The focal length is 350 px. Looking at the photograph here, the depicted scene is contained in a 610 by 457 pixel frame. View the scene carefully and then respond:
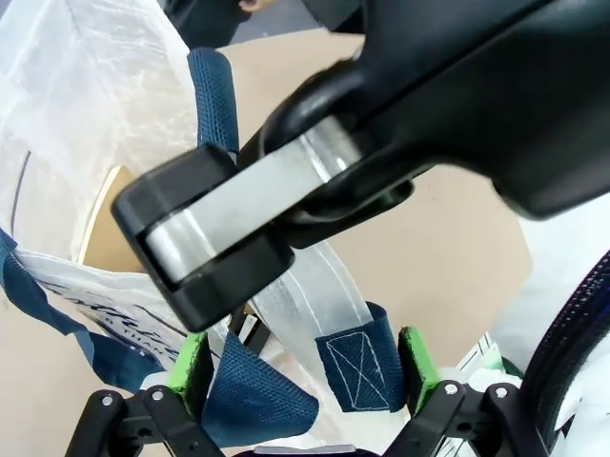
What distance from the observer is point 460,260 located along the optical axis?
531 mm

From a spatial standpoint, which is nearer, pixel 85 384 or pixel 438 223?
pixel 85 384

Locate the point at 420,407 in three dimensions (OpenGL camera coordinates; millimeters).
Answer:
(35, -52, -91)

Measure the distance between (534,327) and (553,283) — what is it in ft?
0.440

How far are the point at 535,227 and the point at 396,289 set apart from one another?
444mm

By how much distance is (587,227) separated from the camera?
0.586 m

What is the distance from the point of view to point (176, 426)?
78 millimetres

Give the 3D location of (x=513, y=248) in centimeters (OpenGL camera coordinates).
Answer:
(41.9, -3.2, -60.6)

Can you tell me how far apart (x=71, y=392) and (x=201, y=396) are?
30.6 cm

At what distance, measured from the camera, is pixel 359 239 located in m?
0.455

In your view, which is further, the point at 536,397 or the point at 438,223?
the point at 438,223

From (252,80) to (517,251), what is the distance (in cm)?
58.8

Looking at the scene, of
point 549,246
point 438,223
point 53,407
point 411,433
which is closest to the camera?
point 411,433

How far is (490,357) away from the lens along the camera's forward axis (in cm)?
71.0

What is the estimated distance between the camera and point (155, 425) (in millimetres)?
78

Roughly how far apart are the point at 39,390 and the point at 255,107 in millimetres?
435

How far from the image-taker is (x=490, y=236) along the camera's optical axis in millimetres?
576

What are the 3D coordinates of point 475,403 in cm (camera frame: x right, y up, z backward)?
(5.2, -5.1, -8.7)

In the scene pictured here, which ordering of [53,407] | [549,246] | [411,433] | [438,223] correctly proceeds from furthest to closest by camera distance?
[549,246]
[438,223]
[53,407]
[411,433]

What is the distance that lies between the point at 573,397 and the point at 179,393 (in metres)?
0.706

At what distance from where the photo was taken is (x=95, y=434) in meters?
0.068

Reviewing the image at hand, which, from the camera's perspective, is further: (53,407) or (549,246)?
(549,246)

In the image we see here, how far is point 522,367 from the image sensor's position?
728mm
